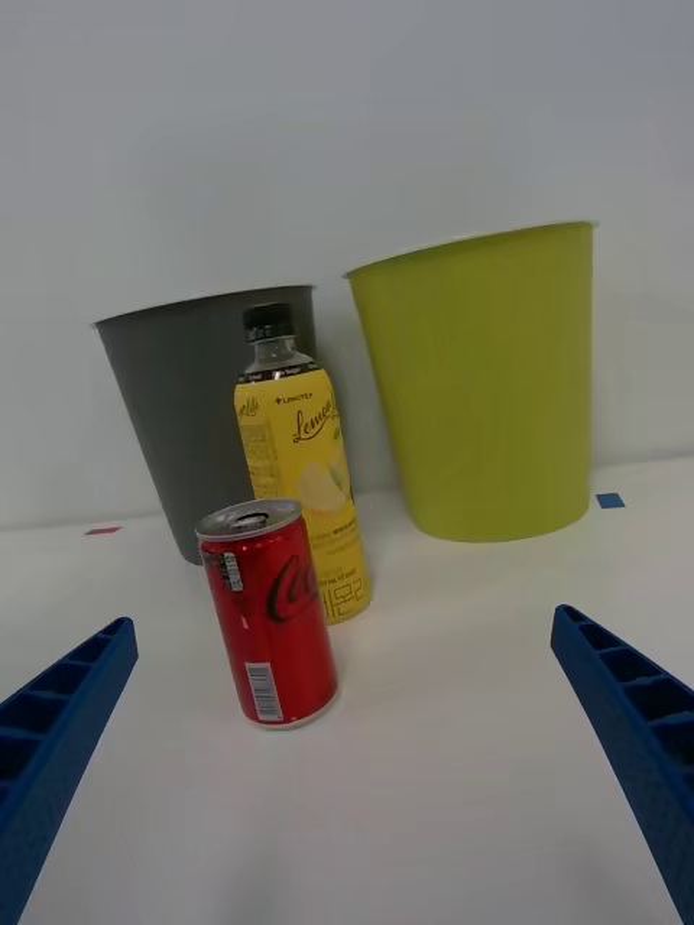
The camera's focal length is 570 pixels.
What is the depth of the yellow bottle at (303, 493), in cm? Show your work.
True span ≈ 20.4 cm
Edges: (264, 305), (331, 623)
Span in pixels = √((331 − 264)² + (623 − 305)²) = 325 px
Distance = focal length × true span ÷ span in pixels = 570 × 20.4 ÷ 325 = 35.8 cm
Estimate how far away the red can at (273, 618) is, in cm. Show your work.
True span ≈ 11.1 cm
Edges: (243, 503), (300, 721)
Span in pixels = √((300 − 243)² + (721 − 503)²) = 225 px
Distance = focal length × true span ÷ span in pixels = 570 × 11.1 ÷ 225 = 28.1 cm
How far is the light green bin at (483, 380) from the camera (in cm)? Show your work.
True span ≈ 22.7 cm
Edges: (467, 238), (519, 536)
Span in pixels = √((519 − 467)² + (536 − 238)²) = 303 px
Distance = focal length × true span ÷ span in pixels = 570 × 22.7 ÷ 303 = 42.7 cm
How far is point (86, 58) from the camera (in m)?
0.55
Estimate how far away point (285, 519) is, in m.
0.26
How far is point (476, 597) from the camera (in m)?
0.37
